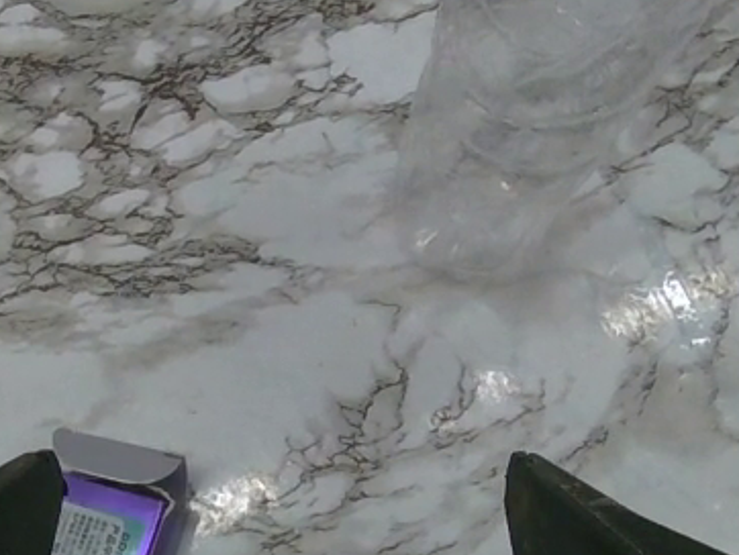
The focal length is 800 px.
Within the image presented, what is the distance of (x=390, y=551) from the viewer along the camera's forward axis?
292mm

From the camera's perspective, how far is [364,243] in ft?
1.103

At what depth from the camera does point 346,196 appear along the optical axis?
1.126 ft

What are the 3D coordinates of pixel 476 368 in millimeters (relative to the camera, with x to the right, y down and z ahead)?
(42, 37, 322)

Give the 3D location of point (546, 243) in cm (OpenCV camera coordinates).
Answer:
(7.3, -1.3, 34.4)

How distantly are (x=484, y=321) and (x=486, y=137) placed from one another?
0.112 metres

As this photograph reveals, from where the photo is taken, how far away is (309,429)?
0.306 metres

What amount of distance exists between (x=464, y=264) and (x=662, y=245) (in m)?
0.088

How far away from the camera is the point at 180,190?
33.7 centimetres

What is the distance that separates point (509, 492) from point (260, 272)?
20.0 centimetres

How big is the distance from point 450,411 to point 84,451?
13.9cm

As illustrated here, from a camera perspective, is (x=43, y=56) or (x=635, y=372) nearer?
(x=635, y=372)

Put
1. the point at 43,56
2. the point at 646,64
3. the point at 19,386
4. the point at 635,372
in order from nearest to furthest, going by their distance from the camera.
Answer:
the point at 646,64 < the point at 19,386 < the point at 635,372 < the point at 43,56

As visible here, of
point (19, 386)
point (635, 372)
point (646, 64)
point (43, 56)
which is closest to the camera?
point (646, 64)

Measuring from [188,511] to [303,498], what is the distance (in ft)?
0.143

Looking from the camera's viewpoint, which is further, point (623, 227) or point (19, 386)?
point (623, 227)

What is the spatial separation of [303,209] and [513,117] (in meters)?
0.138

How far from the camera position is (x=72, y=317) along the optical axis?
12.33 inches

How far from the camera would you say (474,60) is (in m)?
0.211

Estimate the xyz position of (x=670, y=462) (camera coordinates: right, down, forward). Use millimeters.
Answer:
(118, 73, 315)

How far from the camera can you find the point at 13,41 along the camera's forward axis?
355mm

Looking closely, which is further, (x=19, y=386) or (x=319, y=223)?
(x=319, y=223)

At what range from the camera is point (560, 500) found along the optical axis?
120 mm
